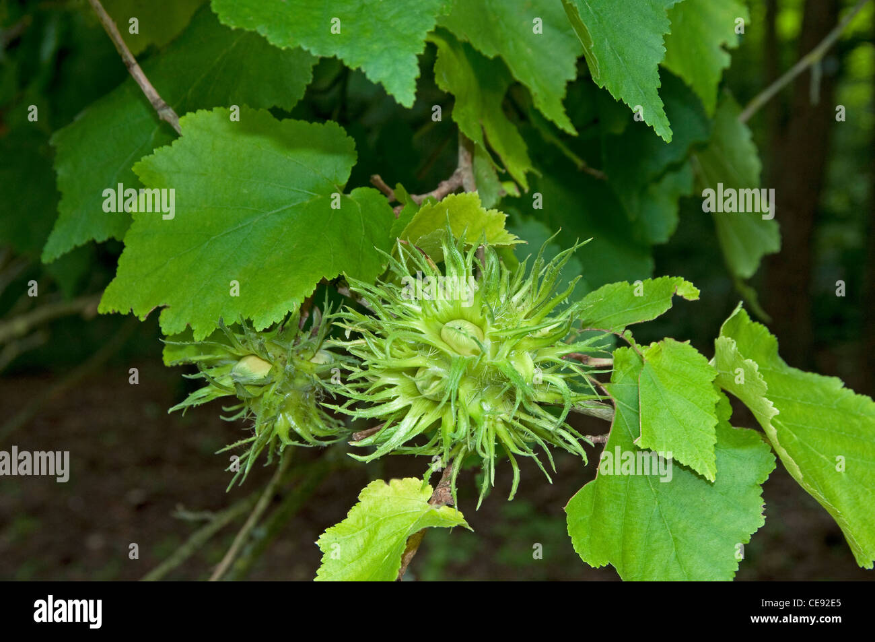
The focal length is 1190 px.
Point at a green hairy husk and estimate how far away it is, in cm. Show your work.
Position in the image: (467, 361)
Endpoints: (331, 345), (591, 379)
Size in pixels = √((591 - 331)² + (379 - 345)²) = 262 px
Actual size ≈ 7.9 cm
Depth = focal length · actual size / size in pixels = 1190 · 7.9 / 262 = 35.9 cm
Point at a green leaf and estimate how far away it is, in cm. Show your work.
Position in the image: (247, 223)
Endpoints: (105, 292), (373, 189)
Size in pixels = √((373 - 105)² + (292 - 189)²) = 287 px
Actual size ≈ 9.9 cm
Depth = focal length · actual size / size in pixels = 1190 · 9.9 / 287 = 41.0 cm
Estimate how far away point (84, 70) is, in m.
0.602
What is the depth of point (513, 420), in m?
0.355
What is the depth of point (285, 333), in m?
0.393
